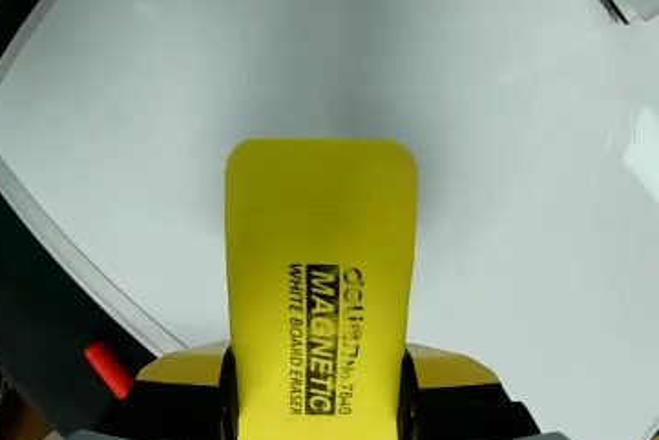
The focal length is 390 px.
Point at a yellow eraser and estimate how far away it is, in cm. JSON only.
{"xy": [322, 210], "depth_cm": 9.4}
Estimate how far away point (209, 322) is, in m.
0.19
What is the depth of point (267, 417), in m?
0.09
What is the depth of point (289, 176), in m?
0.10
